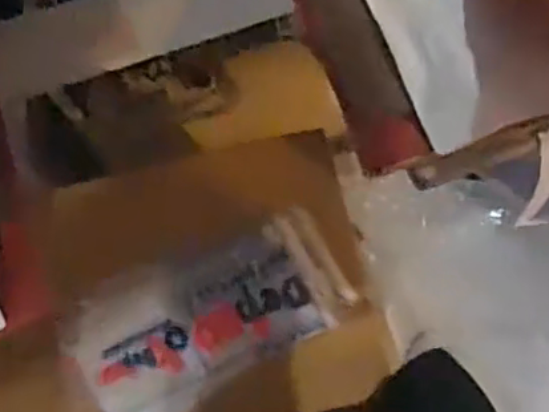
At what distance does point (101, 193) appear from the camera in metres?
0.827

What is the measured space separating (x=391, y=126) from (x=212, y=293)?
31.9 cm

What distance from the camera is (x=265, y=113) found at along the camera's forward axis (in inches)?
48.33

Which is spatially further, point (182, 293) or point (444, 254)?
point (444, 254)

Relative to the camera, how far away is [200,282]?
31.99 inches

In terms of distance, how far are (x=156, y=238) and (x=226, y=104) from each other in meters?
0.445

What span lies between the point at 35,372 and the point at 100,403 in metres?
0.074

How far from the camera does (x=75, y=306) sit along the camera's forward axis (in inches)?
31.72

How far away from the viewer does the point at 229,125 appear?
1234 mm

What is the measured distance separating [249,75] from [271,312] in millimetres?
526

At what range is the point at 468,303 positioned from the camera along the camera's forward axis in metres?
1.234

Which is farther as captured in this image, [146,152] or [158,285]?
[146,152]

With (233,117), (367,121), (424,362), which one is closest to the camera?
(367,121)

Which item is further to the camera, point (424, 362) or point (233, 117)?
point (233, 117)

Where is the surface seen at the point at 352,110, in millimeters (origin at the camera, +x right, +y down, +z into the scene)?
(59, -71, 581)

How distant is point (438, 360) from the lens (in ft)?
2.451

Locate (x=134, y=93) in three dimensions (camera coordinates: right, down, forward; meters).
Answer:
(-0.215, -0.173, 1.195)

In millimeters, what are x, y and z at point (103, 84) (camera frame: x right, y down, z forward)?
(-260, -185, 1179)

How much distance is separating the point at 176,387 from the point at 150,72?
0.565m

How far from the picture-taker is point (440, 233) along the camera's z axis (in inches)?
48.22

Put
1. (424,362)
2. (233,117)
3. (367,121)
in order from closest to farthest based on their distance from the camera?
1. (367,121)
2. (424,362)
3. (233,117)

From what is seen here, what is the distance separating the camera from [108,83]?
118.3 centimetres

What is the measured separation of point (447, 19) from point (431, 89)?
61mm
